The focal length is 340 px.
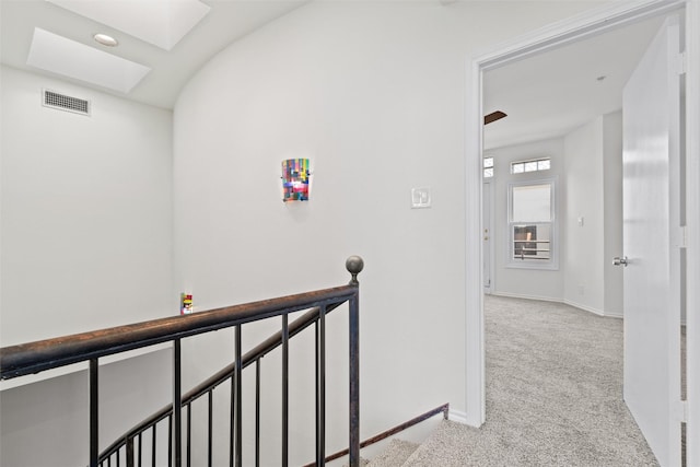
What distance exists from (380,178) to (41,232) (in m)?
3.49

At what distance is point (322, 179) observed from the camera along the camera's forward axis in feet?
7.87

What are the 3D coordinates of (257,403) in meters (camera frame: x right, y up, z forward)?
(-0.31, -0.58, 1.15)

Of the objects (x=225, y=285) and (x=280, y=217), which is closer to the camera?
(x=280, y=217)

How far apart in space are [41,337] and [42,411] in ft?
2.70

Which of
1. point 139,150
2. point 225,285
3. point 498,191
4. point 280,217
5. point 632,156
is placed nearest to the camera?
point 632,156

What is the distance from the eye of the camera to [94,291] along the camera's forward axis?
11.9 ft

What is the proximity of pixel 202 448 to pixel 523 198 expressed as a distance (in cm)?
564

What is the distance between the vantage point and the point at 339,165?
2289mm

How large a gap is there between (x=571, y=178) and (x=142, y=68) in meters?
5.66

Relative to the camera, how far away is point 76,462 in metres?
3.70

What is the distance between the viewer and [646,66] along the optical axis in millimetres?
1730

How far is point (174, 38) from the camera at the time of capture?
300 cm

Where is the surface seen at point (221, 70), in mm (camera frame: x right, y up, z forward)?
(-1236, 1568, 3252)

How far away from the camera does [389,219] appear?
2043 millimetres

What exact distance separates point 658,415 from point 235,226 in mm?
3026

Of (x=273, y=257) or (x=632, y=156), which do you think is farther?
(x=273, y=257)

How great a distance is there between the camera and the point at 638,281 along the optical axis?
1.81m

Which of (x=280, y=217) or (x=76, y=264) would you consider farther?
(x=76, y=264)

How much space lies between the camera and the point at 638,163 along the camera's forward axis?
186 centimetres

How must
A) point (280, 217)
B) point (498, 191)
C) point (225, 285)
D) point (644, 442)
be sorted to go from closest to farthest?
1. point (644, 442)
2. point (280, 217)
3. point (225, 285)
4. point (498, 191)

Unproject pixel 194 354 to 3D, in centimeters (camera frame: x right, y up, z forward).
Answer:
(-167, -130, 362)

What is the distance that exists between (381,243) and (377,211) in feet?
0.65
